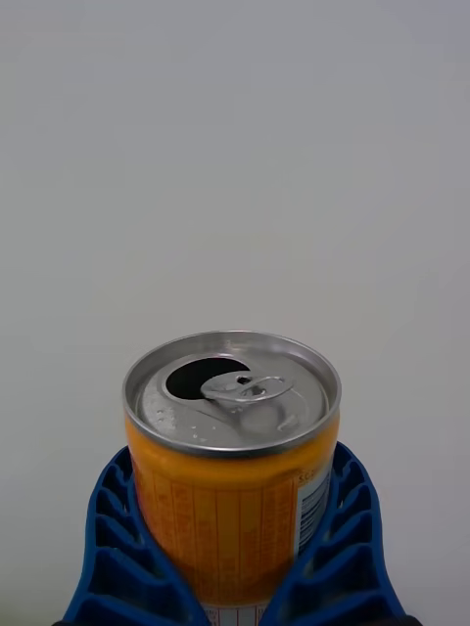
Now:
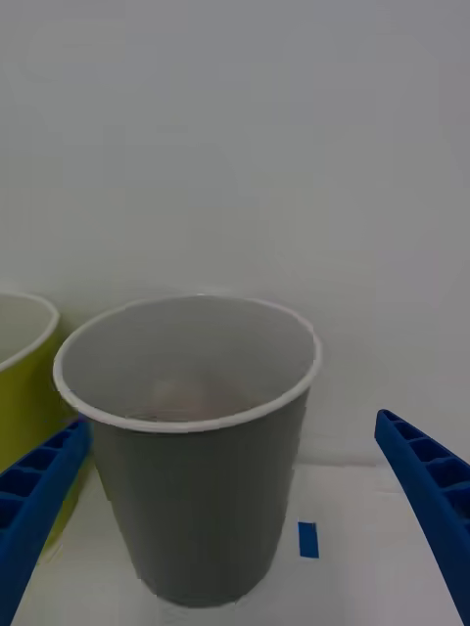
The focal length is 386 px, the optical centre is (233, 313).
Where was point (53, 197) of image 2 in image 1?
out of view
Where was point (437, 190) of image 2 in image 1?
out of view
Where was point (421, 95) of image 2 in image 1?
out of view
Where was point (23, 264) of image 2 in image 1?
out of view
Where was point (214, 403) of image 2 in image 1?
out of view
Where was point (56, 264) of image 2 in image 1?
out of view
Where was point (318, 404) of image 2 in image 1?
out of view
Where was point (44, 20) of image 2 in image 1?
out of view
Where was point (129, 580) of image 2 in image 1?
out of view
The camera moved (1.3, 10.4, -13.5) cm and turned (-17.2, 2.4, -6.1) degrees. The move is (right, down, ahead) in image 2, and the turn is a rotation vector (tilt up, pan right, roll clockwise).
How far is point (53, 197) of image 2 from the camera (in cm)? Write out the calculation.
In image 1: out of view, so can't triangulate
Estimated depth ~ 35.9 cm
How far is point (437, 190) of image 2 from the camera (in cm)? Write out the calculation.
In image 1: out of view, so can't triangulate
Estimated depth ~ 33.3 cm
